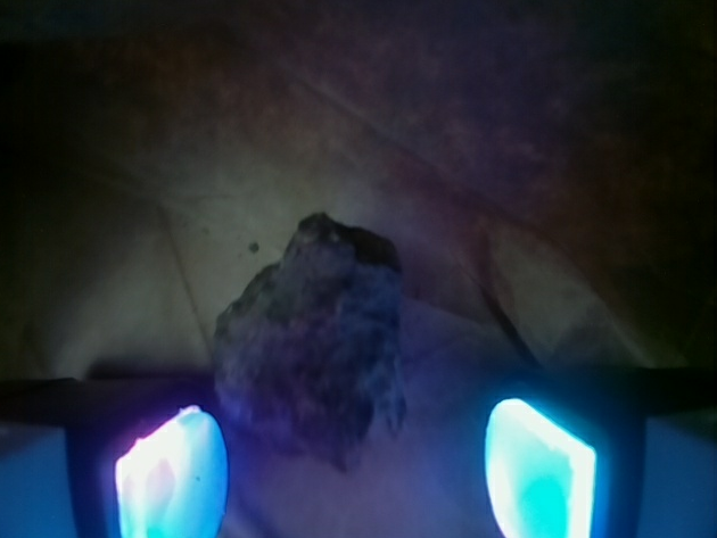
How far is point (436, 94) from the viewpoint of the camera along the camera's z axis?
8.4cm

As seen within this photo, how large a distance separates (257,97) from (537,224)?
70 mm

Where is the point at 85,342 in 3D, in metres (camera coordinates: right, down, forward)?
(-0.055, 0.015, 0.071)

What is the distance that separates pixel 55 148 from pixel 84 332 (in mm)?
42

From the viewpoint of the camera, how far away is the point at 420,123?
0.085m

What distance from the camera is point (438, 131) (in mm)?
86

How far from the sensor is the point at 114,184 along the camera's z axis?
77 mm

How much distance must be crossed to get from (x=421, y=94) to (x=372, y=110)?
1.1cm

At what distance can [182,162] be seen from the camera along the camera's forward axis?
0.081 meters

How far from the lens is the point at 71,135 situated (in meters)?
0.077

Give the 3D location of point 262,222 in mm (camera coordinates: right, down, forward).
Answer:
(-21, -10, 83)

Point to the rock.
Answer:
(312, 338)

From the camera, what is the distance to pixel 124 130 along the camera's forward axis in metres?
0.079

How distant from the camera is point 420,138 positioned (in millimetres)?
86
